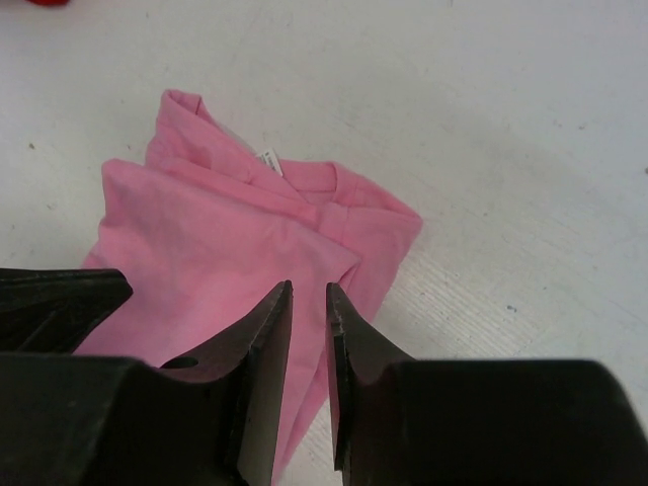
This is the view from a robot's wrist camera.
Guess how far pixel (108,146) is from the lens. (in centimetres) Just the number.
36.6
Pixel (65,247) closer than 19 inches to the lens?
yes
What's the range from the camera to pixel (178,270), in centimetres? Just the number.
31.6
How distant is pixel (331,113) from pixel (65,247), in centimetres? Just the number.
26.8
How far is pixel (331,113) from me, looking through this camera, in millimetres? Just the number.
332
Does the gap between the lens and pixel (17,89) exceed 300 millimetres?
yes
